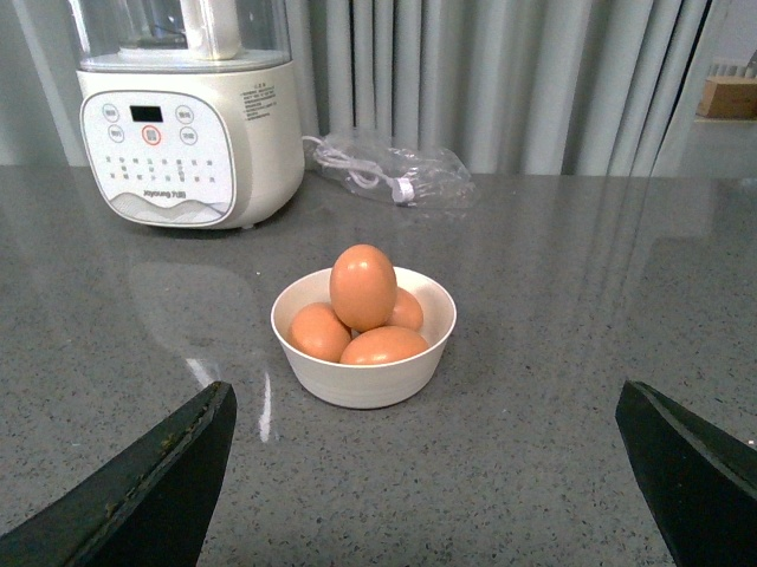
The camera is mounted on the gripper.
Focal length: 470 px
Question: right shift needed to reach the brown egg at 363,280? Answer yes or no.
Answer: No.

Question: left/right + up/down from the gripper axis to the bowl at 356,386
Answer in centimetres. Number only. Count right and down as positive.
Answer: -2.2, 11.3

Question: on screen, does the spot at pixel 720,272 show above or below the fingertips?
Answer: Above.

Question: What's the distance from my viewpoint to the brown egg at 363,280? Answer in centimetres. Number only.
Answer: 28.2

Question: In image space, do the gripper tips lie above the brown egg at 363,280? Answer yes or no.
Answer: No.

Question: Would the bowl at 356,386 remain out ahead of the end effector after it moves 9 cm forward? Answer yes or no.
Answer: Yes.

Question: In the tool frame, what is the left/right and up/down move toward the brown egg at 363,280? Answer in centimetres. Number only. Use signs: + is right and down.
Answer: -1.8, 6.7

